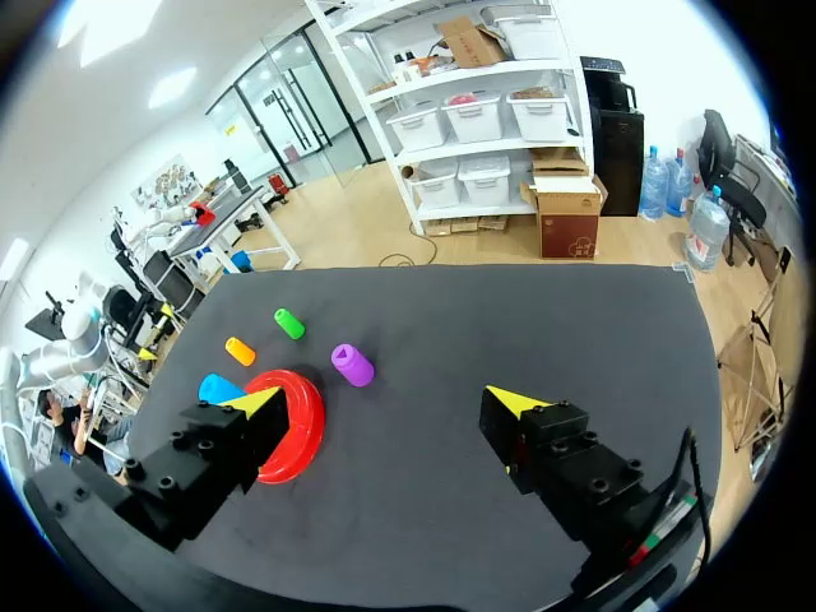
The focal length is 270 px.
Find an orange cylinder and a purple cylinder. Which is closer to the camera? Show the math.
Orange cylinder: pixel (245, 356), depth ≈ 42.5 cm
Purple cylinder: pixel (349, 362), depth ≈ 30.2 cm
Comparison: 30.2 < 42.5
Closer to the camera: purple cylinder
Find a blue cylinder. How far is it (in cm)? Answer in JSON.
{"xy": [217, 389], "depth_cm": 24.5}
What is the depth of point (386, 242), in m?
1.930
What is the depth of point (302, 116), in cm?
329.3
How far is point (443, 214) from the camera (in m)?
1.612
